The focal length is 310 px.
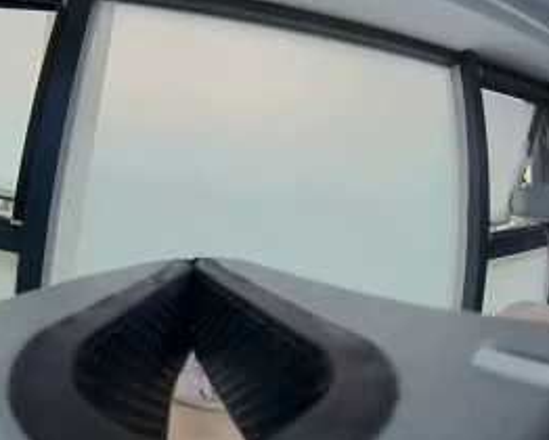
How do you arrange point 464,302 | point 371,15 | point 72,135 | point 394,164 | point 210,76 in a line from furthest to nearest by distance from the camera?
point 464,302
point 394,164
point 371,15
point 210,76
point 72,135

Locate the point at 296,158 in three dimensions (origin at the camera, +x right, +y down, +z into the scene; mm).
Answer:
(80, -210, 1109)

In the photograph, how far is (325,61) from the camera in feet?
3.688

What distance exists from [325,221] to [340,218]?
0.060 metres

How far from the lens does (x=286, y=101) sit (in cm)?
107.7

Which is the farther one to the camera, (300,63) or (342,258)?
(342,258)

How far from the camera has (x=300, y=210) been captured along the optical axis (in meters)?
1.133

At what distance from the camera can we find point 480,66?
1.360m

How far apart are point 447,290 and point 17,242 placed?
1630 millimetres

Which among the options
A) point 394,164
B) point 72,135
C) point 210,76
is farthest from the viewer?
point 394,164

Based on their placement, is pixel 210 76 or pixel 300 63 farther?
pixel 300 63

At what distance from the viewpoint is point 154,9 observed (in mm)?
868

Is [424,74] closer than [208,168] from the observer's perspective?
No

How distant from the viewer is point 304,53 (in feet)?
3.574

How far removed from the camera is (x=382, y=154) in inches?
48.95

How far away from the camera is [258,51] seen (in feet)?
3.358

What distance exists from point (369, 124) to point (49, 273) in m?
1.227

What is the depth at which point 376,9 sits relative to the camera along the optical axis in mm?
999

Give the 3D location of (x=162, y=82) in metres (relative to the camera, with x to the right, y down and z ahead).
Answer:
(-0.358, -0.436, 0.915)

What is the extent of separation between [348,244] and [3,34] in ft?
4.851

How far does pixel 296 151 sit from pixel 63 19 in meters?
0.903

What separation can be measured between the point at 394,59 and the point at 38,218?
4.786 feet

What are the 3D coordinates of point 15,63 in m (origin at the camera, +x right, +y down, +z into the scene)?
(-0.881, -0.483, 0.755)
